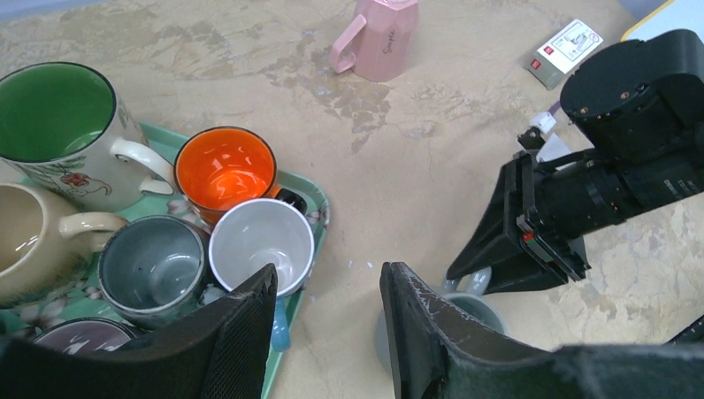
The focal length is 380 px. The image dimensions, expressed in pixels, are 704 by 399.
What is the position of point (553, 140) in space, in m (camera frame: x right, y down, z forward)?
(0.196, -0.057, 0.365)

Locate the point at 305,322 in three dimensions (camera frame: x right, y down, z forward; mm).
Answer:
(-47, 125, 383)

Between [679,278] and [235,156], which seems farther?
[679,278]

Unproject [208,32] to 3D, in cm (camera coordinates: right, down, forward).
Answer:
(-19.3, -22.4, 51.3)

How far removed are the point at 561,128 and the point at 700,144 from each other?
1.113 feet

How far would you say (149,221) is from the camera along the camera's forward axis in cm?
31.3

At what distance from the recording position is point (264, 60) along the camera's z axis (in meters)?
0.507

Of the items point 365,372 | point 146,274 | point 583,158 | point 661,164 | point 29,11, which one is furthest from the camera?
point 29,11

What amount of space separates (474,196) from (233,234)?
29.4 centimetres

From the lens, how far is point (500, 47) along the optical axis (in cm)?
57.6

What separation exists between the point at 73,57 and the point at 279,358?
17.31 inches

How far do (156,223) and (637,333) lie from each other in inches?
20.49

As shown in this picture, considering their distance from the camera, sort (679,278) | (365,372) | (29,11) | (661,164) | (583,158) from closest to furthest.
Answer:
(661,164)
(583,158)
(365,372)
(679,278)
(29,11)

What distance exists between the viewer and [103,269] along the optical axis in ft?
0.957

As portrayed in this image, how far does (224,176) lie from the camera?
0.377 m

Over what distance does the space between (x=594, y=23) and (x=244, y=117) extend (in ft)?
1.947

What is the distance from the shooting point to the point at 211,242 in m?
0.290

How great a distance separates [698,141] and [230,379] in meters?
0.267

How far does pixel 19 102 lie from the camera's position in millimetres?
329

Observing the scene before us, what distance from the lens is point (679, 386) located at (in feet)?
0.101

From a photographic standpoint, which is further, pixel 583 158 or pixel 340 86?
pixel 340 86

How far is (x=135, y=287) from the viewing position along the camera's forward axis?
0.330 meters

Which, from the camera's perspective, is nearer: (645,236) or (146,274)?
(146,274)
